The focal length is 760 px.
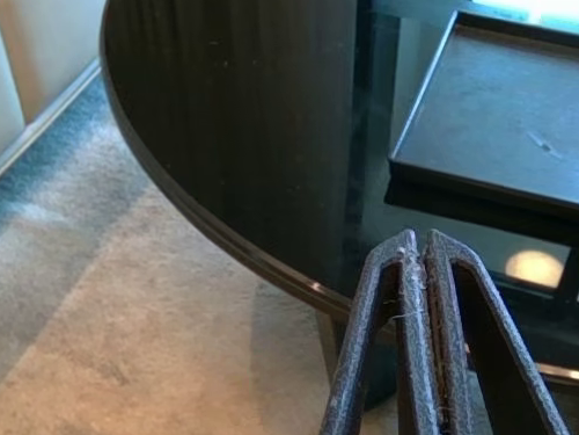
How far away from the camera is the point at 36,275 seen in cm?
109.4

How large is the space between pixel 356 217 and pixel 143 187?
75.2 centimetres

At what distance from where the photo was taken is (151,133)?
0.590 metres

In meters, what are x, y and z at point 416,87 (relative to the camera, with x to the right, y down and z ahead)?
(0.109, -0.108, 0.650)

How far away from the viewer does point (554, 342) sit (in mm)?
446

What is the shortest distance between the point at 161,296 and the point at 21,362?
19.7 centimetres

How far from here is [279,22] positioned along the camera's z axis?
720 mm

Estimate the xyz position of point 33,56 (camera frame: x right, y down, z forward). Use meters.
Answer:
(-0.342, -0.213, 1.085)

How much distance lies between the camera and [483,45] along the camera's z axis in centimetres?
68.8

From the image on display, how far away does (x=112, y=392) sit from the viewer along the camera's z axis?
944 millimetres

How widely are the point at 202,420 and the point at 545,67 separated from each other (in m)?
0.556

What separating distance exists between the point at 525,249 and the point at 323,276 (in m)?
0.142

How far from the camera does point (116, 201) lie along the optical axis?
1204 millimetres

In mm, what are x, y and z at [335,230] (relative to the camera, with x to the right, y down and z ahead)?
(32, 10, 517)

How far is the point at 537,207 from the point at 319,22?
29.8 centimetres

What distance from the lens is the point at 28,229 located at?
3.808 feet

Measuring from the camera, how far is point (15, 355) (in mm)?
992

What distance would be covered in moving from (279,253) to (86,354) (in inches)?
22.63
